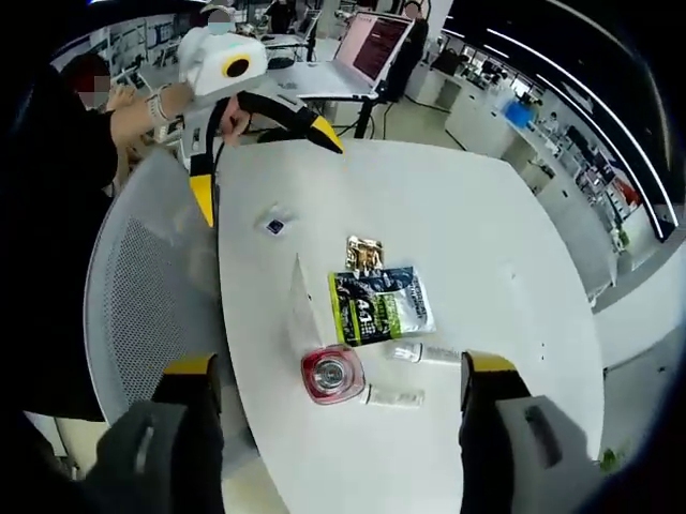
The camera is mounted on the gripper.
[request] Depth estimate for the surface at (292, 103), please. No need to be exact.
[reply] 20 cm
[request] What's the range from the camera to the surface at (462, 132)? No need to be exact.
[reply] 224 cm
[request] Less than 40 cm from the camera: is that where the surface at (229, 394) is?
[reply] yes
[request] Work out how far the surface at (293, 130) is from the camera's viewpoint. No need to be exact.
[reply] 21 cm
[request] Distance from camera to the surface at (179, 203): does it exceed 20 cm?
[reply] yes
